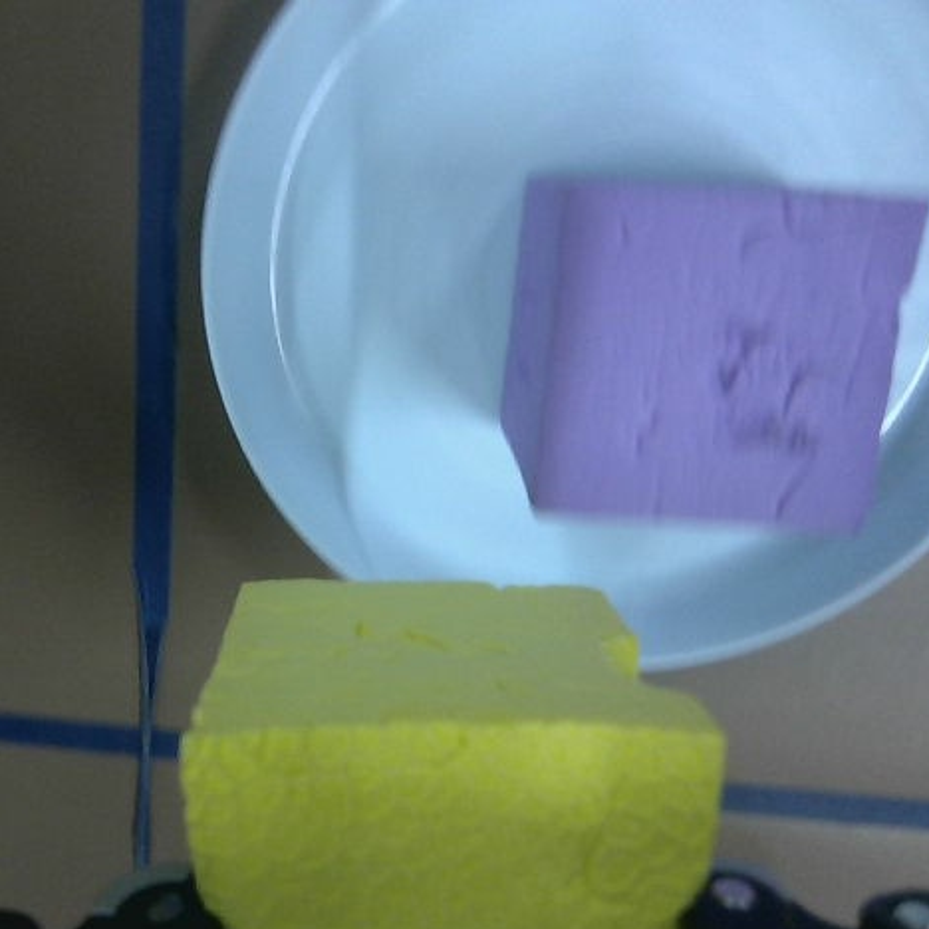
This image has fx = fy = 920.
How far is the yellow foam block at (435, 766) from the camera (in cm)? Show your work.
Physical size ≈ 6.2 cm
Edge pixels: (181, 766), (723, 766)
Apparent size = 723 − 181 = 542 px
Depth = focal length × physical size / apparent size = 920 × 6.2 / 542 = 10.5 cm
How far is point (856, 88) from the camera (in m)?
0.207
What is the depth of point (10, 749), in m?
0.272
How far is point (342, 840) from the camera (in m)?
0.107
